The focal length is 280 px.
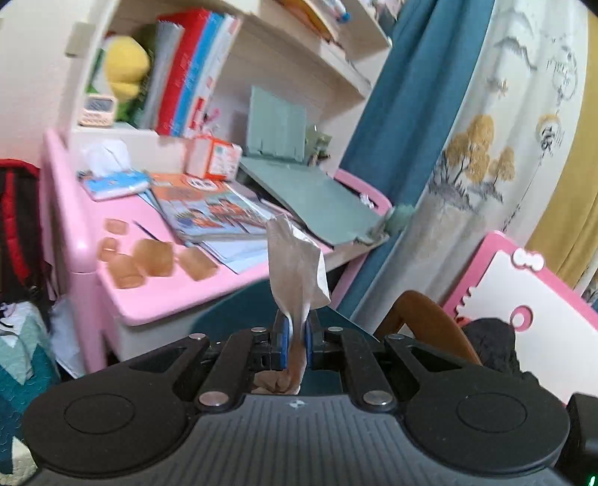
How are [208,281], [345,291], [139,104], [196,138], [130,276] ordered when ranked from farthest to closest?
[345,291] → [196,138] → [139,104] → [208,281] → [130,276]

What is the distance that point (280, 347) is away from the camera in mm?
97

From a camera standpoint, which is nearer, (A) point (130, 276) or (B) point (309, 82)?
(A) point (130, 276)

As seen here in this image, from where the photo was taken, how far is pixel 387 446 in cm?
4.3

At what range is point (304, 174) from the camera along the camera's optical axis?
88.4cm

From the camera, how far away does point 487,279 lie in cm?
91.9

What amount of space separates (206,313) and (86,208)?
26.5 centimetres

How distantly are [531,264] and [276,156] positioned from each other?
1073mm

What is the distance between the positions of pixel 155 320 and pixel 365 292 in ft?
3.769

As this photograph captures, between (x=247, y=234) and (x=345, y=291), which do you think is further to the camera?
(x=345, y=291)

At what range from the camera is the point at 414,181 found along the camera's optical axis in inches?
41.84

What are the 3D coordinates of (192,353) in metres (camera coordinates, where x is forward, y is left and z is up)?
(0.078, 0.032, -0.033)

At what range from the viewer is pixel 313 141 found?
112.5cm

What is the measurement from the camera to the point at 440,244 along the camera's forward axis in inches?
41.72

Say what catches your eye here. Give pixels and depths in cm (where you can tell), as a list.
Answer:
- yellow plush toy (125, 71): 38.1 cm
- small orange-and-white box (213, 157): 57.2 cm
- pink desk (161, 295): 27.4 cm
- orange-and-blue book (209, 215): 43.4 cm
- blue tissue pack (116, 183): 39.4 cm
- grey-green book stand (299, 176)

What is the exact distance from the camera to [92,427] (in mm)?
40

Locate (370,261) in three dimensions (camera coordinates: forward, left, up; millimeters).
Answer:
(1240, -337, -58)

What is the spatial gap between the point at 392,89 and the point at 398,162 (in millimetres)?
333
